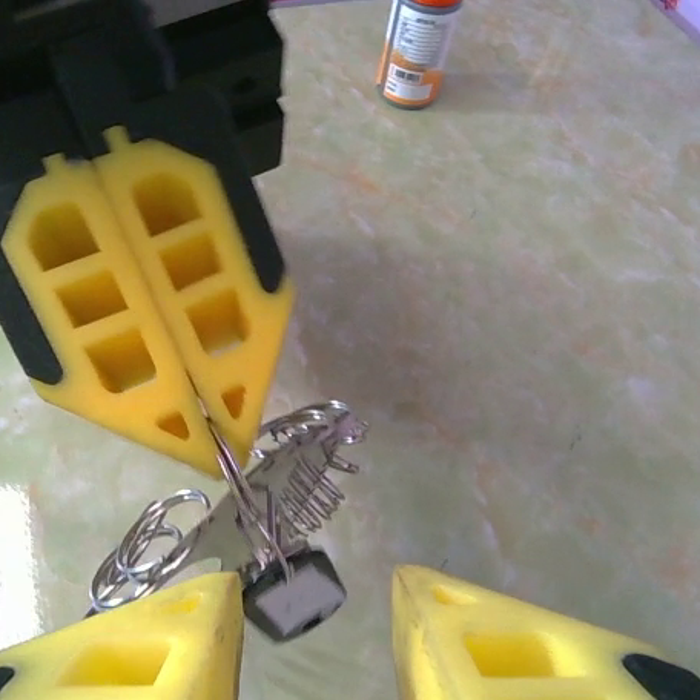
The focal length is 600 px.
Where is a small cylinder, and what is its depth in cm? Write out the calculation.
Pixel: (421, 17)
Edges: (385, 41), (446, 53)
Apparent span = sqrt((446 - 385)**2 + (53 - 41)**2) = 62 px
Real span ~ 4.9 cm
Depth = focal length * real span / apparent span = 600 * 4.9 / 62 = 47.4 cm
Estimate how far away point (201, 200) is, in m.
0.109
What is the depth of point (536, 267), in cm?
43.3
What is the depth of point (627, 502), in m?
0.343
